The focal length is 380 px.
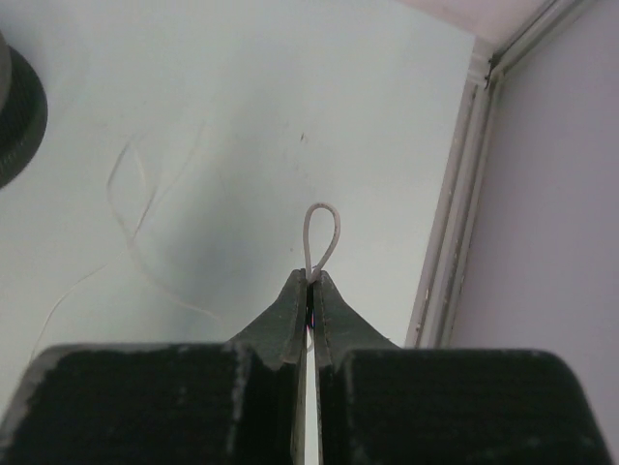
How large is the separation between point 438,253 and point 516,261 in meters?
0.083

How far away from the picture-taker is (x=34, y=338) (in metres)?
0.331

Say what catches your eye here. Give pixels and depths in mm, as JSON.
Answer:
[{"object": "metal frame rail", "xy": [450, 233], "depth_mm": 447}]

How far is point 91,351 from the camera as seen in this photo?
35 mm

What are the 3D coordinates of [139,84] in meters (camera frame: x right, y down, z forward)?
(-0.187, -0.161, 0.402)

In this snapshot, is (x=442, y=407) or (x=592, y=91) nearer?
(x=442, y=407)

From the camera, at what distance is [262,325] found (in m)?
0.091

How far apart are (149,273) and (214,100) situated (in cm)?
19.8

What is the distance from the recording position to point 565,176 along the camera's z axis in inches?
14.06

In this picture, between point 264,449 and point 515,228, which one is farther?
point 515,228

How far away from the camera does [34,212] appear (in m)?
0.354

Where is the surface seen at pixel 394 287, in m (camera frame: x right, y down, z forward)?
(0.086, 0.056, 0.406)

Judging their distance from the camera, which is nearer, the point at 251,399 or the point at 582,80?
the point at 251,399

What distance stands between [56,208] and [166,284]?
12.8 cm

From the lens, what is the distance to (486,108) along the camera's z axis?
20.20 inches

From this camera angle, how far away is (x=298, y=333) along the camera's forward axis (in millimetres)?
87

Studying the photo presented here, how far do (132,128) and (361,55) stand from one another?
280 mm

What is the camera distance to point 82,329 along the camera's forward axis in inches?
13.38
